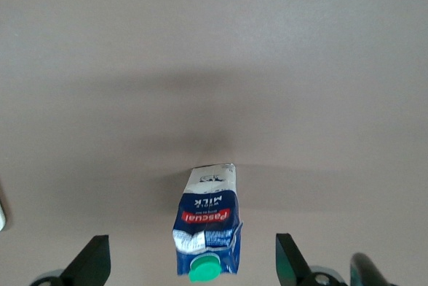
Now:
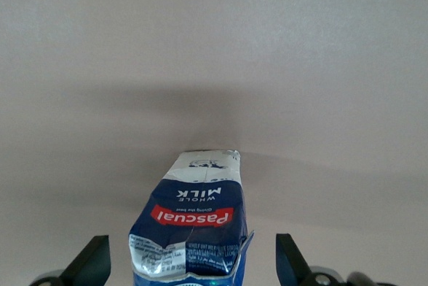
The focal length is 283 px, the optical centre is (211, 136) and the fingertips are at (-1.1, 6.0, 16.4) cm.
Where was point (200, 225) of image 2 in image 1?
[211, 221]
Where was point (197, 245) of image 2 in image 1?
[210, 232]
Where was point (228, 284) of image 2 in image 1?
[229, 252]
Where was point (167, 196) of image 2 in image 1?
[188, 205]
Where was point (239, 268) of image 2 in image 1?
[236, 243]
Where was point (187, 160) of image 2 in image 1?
[197, 176]
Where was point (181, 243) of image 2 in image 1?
[201, 231]
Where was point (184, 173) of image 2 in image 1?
[197, 187]
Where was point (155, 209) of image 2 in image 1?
[183, 213]
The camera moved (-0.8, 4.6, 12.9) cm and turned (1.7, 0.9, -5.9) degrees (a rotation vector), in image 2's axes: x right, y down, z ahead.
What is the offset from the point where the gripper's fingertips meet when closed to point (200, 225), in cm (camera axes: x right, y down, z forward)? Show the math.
In image 1: (211, 221)
Lens distortion: small
With the camera's turn undone = (211, 221) rotated by (-1.7, -0.9, 5.9) degrees = (197, 230)
Parallax in y = 230 − 225 = 5 px, too small to triangulate
Estimated depth ≈ 17.5 cm
Right of the camera = (x − centre x) × depth ÷ focal length = (200 − 211) × 17.5 ÷ 283 = -0.7 cm
Down from the camera = (y − centre y) × depth ÷ focal length = (225 − 136) × 17.5 ÷ 283 = 5.5 cm
Offset = (right, down, depth) − fingertips = (-0.7, 5.5, 17.5) − (-1.1, 6.0, 16.4) = (0.4, -0.5, 1.1) cm
Is that point where the fingertips would close? maybe
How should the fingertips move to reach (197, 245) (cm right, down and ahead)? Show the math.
In image 1: (210, 232)
Lens distortion: small
With the camera's turn undone = (210, 232) rotated by (-1.7, -0.9, 5.9) degrees = (195, 241)
Parallax in y = 241 − 245 = -4 px, too small to triangulate
Estimated depth ≈ 15.7 cm
Right of the camera = (x − centre x) × depth ÷ focal length = (197 − 211) × 15.7 ÷ 283 = -0.8 cm
Down from the camera = (y − centre y) × depth ÷ focal length = (245 − 136) × 15.7 ÷ 283 = 6.0 cm
Offset = (right, down, depth) − fingertips = (-0.8, 6.0, 15.7) − (-1.1, 6.0, 16.4) = (0.3, 0.0, -0.7) cm
Is that point where the fingertips would close? yes
